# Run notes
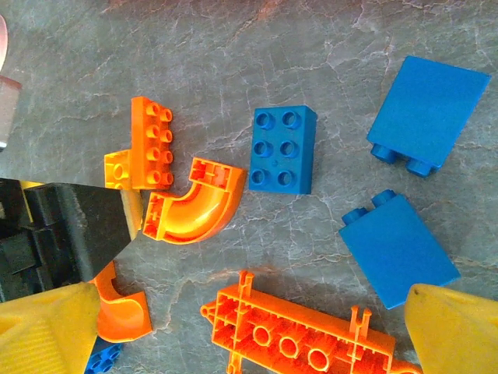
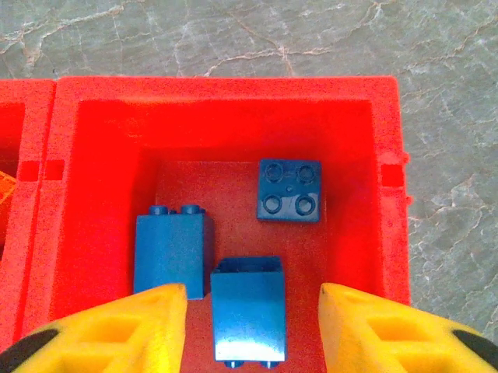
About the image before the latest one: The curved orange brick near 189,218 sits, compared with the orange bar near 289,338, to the left in the photo.
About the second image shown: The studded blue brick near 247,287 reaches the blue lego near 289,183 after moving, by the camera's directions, 2.1 cm to the right, 4.5 cm up and 2.6 cm forward.
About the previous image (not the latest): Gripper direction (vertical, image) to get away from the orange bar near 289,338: up.
